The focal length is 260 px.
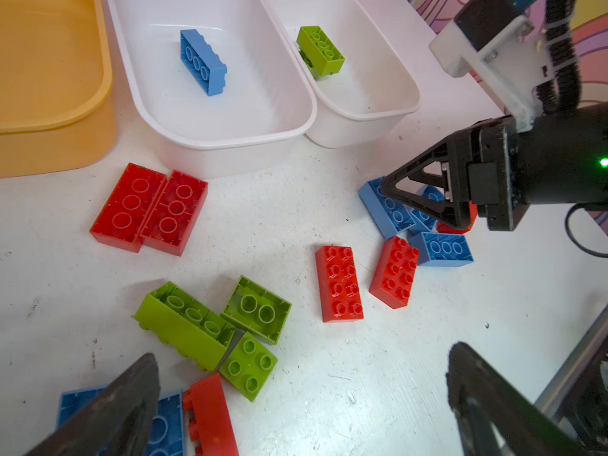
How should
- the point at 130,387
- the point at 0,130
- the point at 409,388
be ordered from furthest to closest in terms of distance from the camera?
the point at 409,388, the point at 0,130, the point at 130,387

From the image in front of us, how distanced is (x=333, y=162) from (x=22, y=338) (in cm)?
31.5

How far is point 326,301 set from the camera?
0.761 ft

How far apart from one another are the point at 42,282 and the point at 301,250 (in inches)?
8.18

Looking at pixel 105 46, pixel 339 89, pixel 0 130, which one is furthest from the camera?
pixel 339 89

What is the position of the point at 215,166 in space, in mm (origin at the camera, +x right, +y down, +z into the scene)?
(-80, -52, 224)

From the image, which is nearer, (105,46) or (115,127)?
(105,46)

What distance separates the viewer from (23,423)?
142 mm

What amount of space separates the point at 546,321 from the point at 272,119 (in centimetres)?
41.0

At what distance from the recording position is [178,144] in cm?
18.4

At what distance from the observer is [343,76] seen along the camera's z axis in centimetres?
40.4

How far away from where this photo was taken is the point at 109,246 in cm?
19.5

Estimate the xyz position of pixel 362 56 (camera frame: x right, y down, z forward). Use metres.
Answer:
(0.087, -0.245, 0.395)

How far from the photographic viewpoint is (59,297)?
17.1cm

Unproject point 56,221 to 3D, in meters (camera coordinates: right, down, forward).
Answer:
(-0.198, -0.005, 0.187)

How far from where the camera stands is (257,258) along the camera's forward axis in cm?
23.8

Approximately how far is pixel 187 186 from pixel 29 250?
0.401 feet

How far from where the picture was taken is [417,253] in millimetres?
283

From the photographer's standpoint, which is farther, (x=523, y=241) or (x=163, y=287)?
(x=523, y=241)

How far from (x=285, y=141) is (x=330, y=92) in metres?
0.184

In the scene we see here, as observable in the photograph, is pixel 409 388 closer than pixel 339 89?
Yes

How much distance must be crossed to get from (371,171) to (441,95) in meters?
0.275

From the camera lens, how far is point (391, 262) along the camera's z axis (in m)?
0.270
